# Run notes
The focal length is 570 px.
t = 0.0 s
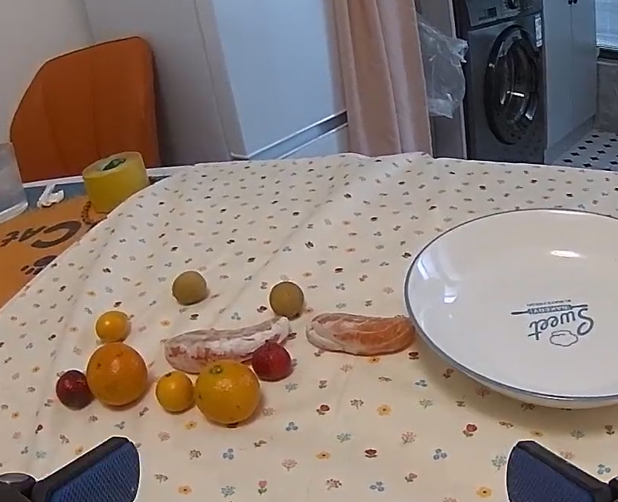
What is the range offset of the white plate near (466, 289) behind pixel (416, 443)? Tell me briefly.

9.6 cm farther.

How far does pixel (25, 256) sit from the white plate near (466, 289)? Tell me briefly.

Roughly 49.9 cm.

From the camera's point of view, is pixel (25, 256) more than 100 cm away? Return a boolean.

false

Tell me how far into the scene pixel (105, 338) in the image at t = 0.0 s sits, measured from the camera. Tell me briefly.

Roughly 42.3 cm.

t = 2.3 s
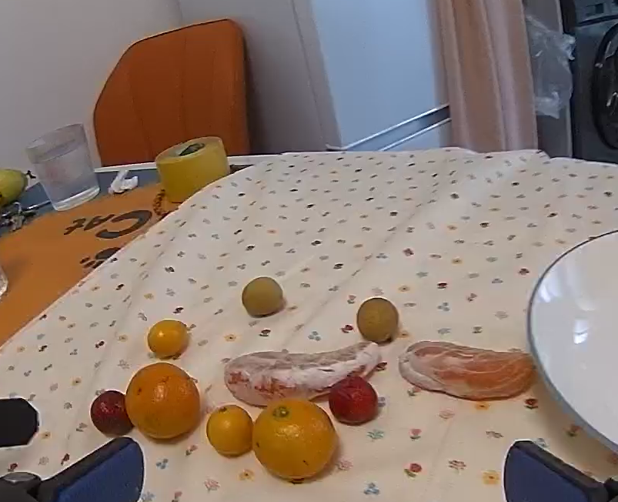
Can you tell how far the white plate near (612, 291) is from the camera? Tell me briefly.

Around 30.0 cm.

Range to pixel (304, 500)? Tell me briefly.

Roughly 24.5 cm.

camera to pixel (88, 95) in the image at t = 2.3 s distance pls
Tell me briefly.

That's 131.6 cm.

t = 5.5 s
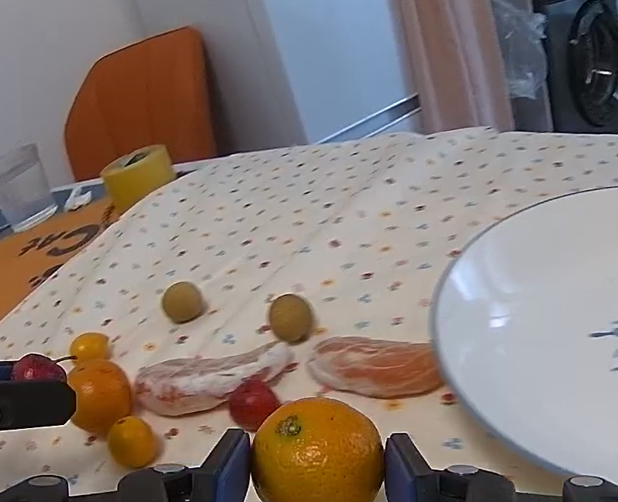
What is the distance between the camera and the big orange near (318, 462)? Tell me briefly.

Somewhere near 12.6 cm.

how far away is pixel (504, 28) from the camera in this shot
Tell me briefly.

135.3 cm or so.

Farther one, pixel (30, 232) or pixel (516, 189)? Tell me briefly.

It would be pixel (30, 232).

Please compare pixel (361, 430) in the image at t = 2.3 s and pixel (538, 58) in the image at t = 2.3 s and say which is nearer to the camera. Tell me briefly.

Should be pixel (361, 430) in the image at t = 2.3 s.

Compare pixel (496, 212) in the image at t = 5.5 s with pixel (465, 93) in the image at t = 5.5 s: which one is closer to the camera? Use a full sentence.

That would be pixel (496, 212) in the image at t = 5.5 s.

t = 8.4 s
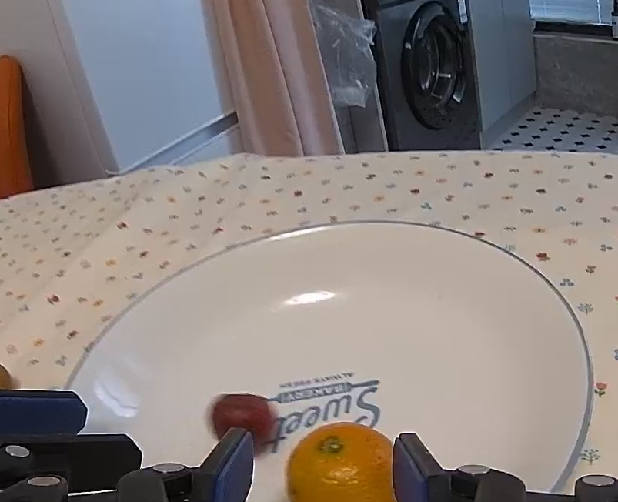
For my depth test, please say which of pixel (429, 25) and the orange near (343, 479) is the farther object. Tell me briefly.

I think pixel (429, 25).

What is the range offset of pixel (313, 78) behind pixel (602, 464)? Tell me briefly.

Roughly 111.7 cm farther from the camera.

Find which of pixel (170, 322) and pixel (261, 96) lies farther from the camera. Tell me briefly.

The farther one is pixel (261, 96).

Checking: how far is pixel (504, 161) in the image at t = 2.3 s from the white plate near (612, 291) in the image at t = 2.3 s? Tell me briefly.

Around 24.9 cm, point to point.

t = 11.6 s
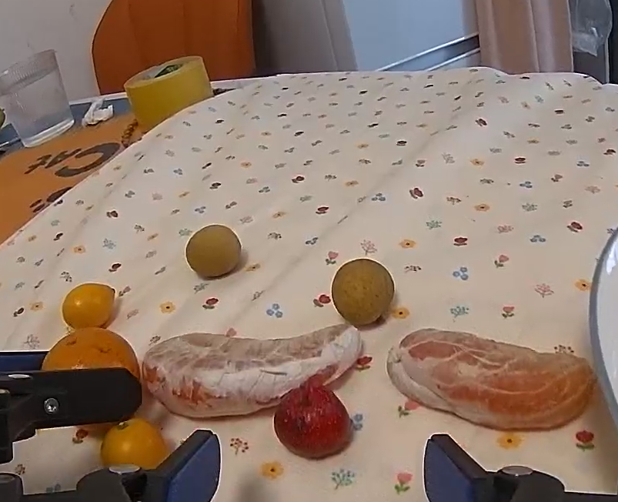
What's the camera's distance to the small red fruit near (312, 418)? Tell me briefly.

Estimated at 17.7 cm.

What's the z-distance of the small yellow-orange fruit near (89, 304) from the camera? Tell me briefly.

26.9 cm or so.

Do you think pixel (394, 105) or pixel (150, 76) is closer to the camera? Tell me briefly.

Pixel (394, 105) is the nearer one.

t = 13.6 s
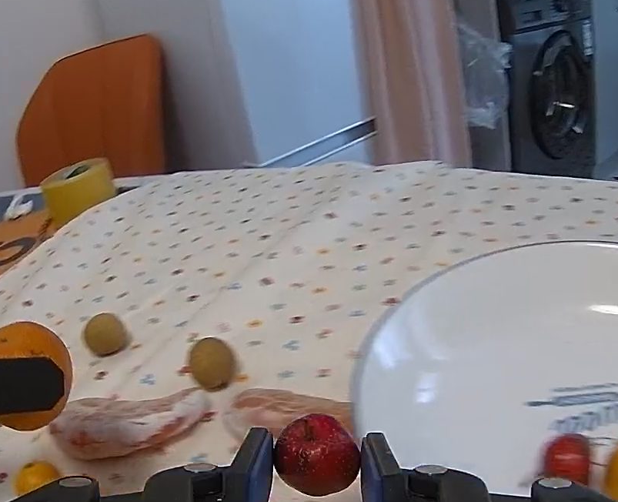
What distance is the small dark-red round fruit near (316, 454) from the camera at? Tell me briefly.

12.7 cm from the camera.

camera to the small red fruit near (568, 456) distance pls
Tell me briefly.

That's 17.7 cm.

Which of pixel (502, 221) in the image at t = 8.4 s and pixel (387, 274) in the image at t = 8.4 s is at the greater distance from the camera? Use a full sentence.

My answer is pixel (502, 221) in the image at t = 8.4 s.

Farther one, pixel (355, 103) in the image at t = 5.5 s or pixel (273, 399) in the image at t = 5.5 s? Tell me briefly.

Pixel (355, 103) in the image at t = 5.5 s.

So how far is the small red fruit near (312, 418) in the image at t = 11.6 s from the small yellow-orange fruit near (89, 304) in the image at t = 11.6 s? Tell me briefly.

My estimate is 14.6 cm.

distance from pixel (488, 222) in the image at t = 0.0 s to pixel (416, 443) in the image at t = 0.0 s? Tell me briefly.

19.4 cm

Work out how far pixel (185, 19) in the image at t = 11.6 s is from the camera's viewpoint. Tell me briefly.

About 110.0 cm.

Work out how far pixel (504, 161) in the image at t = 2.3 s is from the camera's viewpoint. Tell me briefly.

Roughly 52.4 cm.

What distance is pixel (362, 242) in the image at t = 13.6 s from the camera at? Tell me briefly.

About 40.8 cm.

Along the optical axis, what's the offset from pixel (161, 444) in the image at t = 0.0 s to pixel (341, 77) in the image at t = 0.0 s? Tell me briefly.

101.4 cm, approximately.

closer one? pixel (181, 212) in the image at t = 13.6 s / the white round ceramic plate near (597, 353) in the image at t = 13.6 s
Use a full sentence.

The white round ceramic plate near (597, 353) in the image at t = 13.6 s is nearer the lens.

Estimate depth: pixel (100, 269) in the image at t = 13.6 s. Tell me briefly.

I'd estimate 45.3 cm.

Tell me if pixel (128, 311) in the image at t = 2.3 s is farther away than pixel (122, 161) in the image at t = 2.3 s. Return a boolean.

false

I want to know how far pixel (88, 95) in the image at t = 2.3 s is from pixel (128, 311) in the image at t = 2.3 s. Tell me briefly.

108.9 cm

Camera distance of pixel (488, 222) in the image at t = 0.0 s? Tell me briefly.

42.0 cm from the camera.

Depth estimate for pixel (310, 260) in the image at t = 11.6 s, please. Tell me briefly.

I'd say 27.3 cm.

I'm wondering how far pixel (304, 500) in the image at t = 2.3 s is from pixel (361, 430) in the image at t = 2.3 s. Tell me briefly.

I'd say 5.0 cm.

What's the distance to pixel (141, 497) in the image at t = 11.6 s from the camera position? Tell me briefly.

Looks like 9.1 cm.

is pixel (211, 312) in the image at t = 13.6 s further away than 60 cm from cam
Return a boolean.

false

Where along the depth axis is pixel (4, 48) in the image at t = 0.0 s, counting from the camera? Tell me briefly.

Around 124.0 cm.

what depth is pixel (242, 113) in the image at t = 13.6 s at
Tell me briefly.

Around 104.4 cm.

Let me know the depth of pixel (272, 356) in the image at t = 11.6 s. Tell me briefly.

20.5 cm, roughly.

